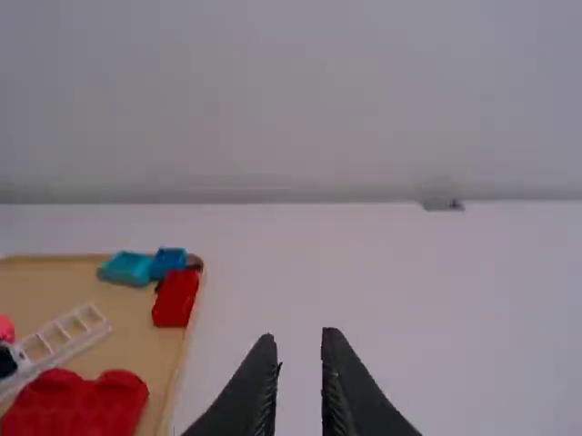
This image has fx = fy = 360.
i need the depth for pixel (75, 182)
Its depth is about 57.3 centimeters.
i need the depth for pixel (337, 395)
Its depth is about 6.2 centimeters.
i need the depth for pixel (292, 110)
Its depth is about 53.0 centimeters.
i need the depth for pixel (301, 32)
Its depth is about 47.7 centimeters.
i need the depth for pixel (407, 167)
Its depth is about 58.7 centimeters.
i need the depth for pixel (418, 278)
Its depth is about 42.3 centimeters.
